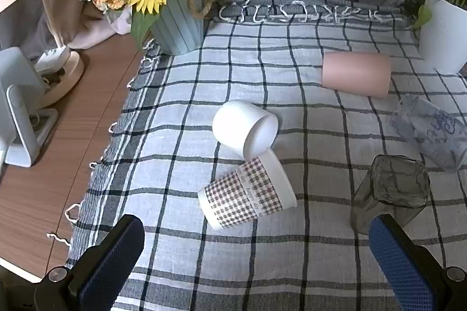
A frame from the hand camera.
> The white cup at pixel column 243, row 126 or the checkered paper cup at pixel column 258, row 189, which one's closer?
The checkered paper cup.
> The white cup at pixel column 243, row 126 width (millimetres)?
60 millimetres.
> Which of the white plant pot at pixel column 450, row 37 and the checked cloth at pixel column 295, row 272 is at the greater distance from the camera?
The white plant pot.
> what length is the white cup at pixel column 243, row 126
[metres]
0.085 metres.
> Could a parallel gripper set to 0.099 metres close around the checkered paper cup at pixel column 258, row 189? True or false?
True.
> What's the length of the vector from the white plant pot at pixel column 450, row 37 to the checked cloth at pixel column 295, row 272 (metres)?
0.483 metres.
